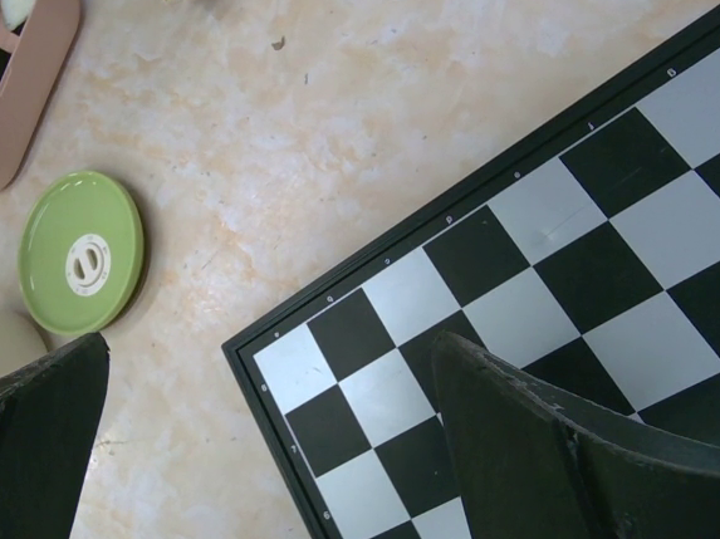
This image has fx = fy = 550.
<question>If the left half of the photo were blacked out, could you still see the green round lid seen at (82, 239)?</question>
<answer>no</answer>
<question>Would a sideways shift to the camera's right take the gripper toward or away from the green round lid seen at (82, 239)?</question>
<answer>away from</answer>
